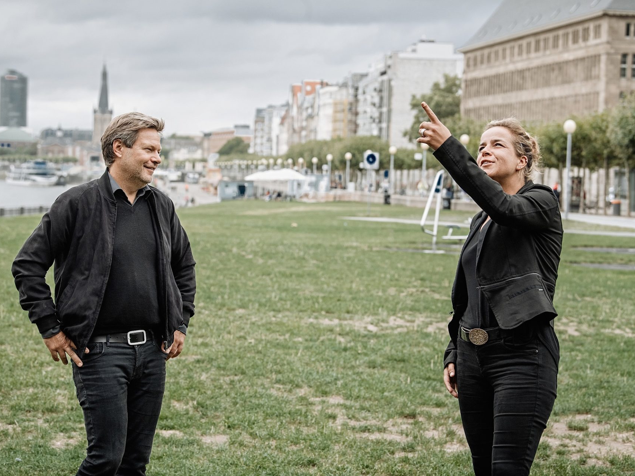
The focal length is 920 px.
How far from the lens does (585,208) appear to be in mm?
59907

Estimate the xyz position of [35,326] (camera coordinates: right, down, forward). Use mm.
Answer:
(-3270, 1029, 10677)

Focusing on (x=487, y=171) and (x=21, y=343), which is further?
(x=21, y=343)

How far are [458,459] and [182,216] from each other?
3991 centimetres

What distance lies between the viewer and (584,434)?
7.19 metres

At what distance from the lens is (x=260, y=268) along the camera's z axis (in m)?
18.4

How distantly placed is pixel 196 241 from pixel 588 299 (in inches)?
533

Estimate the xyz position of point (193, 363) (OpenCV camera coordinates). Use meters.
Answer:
(-1.25, 1.27, 9.32)

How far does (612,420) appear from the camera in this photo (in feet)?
25.2

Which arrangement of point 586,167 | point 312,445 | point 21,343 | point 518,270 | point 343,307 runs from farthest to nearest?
point 586,167, point 343,307, point 21,343, point 312,445, point 518,270

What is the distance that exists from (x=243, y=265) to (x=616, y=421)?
1204cm

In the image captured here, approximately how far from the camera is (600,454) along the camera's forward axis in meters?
6.69

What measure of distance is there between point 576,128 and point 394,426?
53.1 metres

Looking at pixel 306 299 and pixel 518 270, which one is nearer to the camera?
pixel 518 270

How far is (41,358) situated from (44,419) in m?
2.25

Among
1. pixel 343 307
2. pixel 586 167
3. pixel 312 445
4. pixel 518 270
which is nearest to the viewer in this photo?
pixel 518 270

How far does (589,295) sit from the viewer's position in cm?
1564

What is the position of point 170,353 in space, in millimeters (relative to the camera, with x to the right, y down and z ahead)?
(-723, 567, 4539)

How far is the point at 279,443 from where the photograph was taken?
6743 millimetres

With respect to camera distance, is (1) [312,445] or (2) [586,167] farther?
(2) [586,167]

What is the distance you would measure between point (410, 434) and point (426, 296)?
793cm

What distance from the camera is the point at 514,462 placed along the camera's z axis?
155 inches

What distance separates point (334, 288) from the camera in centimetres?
1561
